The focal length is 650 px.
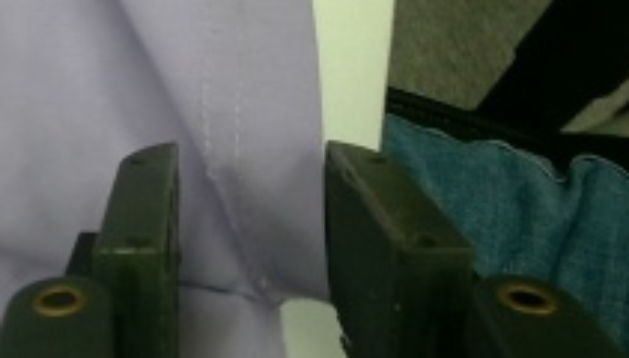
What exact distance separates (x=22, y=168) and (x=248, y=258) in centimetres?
4.7

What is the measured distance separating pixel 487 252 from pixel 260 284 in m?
0.15

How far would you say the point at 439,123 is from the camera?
1.223ft

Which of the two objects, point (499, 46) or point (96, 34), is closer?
point (96, 34)

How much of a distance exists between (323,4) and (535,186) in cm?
14.8

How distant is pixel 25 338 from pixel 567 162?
0.31m

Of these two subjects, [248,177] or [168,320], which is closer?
[168,320]

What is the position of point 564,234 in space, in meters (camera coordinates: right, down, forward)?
(0.092, 0.020, 0.265)

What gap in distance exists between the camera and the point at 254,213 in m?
0.12

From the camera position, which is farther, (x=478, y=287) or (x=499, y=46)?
(x=499, y=46)

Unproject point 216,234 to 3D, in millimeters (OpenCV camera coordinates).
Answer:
(-19, 10, 122)

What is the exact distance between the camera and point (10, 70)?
126mm

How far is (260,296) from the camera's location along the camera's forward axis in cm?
12.2

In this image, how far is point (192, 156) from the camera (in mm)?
126

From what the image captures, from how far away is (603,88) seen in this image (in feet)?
1.31

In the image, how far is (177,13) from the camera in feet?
0.44

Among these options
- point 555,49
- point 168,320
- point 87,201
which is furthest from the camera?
point 555,49

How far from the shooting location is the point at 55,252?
11.5cm

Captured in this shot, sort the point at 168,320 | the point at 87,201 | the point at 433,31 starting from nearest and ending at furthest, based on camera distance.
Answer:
the point at 168,320, the point at 87,201, the point at 433,31

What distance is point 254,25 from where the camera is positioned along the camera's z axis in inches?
5.65

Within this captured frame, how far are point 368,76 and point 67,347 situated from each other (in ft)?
0.39

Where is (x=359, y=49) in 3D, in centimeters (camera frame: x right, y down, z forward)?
(1.1, -3.3, 16.6)
